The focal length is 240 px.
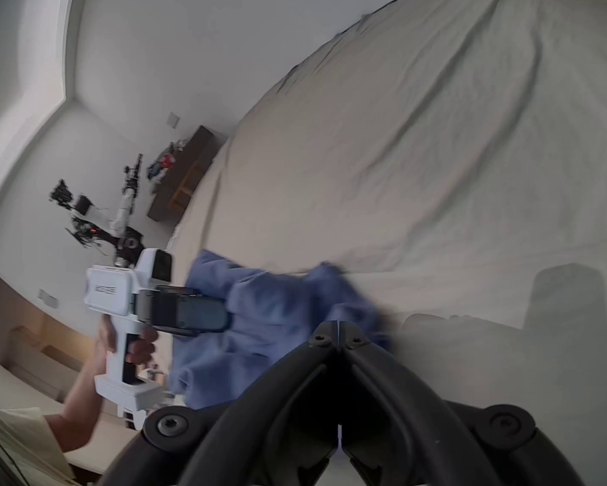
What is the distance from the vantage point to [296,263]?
0.281m

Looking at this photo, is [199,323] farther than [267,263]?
No

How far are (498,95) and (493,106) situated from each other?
20mm

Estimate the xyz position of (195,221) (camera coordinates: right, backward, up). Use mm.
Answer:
(-423, -890, 78)

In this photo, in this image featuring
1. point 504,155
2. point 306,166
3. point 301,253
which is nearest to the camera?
point 504,155

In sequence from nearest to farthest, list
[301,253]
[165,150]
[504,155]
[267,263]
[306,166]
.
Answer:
1. [504,155]
2. [301,253]
3. [267,263]
4. [306,166]
5. [165,150]

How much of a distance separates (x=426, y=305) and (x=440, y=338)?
0.085 ft

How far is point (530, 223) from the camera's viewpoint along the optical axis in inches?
4.17

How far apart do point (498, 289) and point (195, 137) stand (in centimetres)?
205.1

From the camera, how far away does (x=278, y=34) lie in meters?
0.985

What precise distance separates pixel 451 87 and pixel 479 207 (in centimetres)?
17.2

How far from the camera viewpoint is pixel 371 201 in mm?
231

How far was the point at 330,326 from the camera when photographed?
10.0 cm

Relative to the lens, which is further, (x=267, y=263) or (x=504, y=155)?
(x=267, y=263)

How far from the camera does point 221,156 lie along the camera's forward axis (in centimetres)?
127.7

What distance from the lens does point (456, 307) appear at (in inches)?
5.07

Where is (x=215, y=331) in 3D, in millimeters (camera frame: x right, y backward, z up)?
(-93, -235, -92)

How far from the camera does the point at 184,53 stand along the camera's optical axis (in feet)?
3.763

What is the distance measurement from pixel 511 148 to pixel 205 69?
5.754 feet

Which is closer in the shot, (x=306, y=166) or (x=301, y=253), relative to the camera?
(x=301, y=253)

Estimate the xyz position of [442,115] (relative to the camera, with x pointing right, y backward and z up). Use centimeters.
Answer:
(14.3, -19.9, 13.3)

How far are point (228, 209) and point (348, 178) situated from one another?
0.408 meters

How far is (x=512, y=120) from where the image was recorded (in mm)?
133
